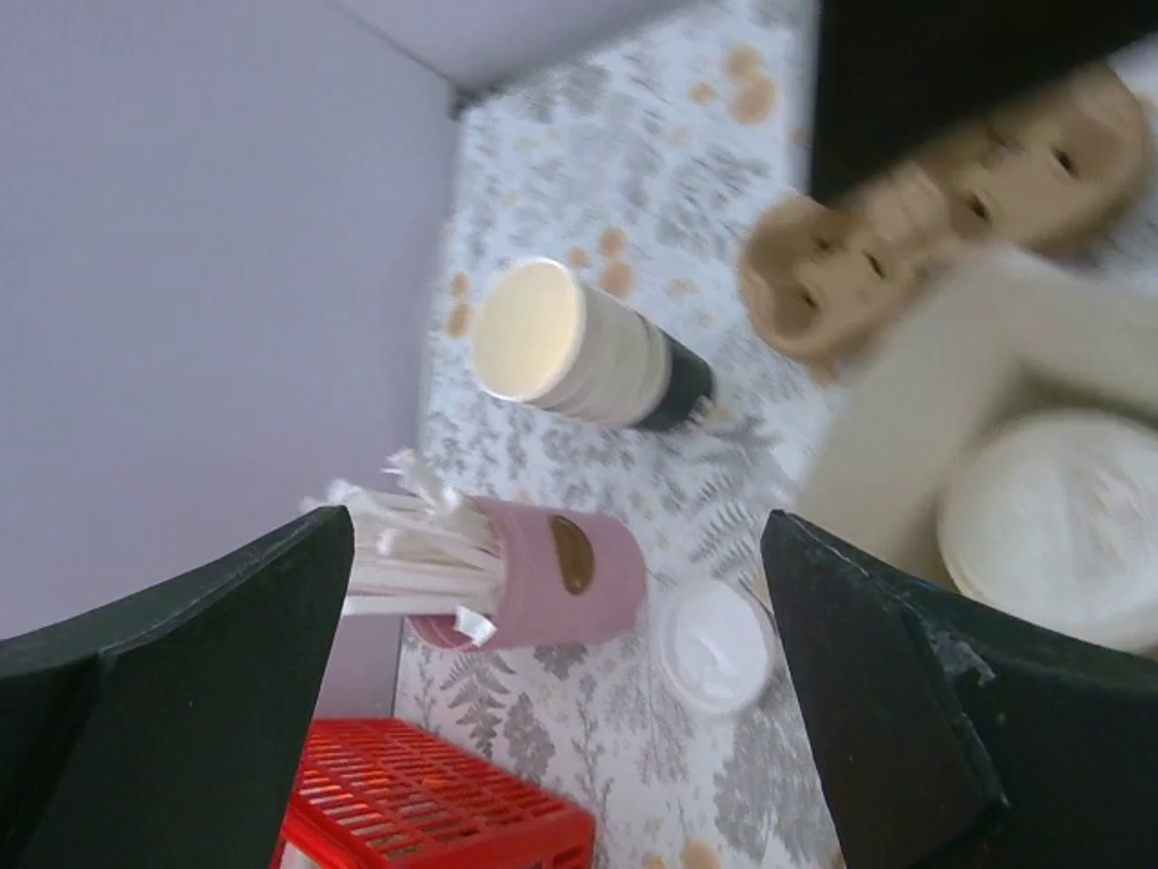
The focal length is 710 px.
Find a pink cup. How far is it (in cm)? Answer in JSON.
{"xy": [585, 601], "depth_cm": 49.7}
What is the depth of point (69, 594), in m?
0.539
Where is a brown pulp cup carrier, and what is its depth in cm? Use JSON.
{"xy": [1035, 176], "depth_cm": 39.8}
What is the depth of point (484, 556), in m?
0.484
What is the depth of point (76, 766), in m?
0.066
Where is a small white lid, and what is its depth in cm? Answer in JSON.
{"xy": [713, 638], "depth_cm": 49.8}
